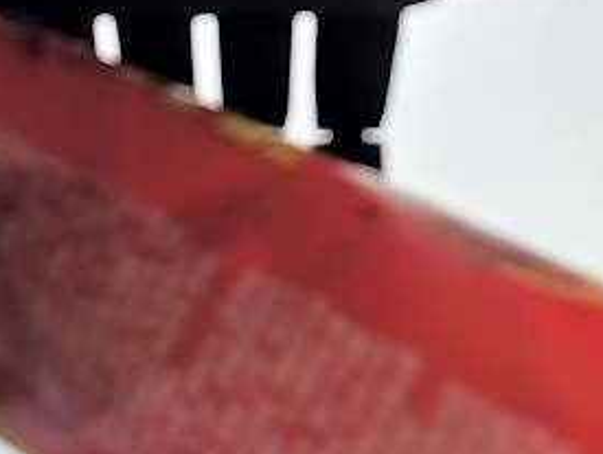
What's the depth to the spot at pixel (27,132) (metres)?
~0.09 metres.
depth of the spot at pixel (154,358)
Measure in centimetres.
~9 centimetres.
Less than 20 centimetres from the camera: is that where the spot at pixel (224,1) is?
Yep.
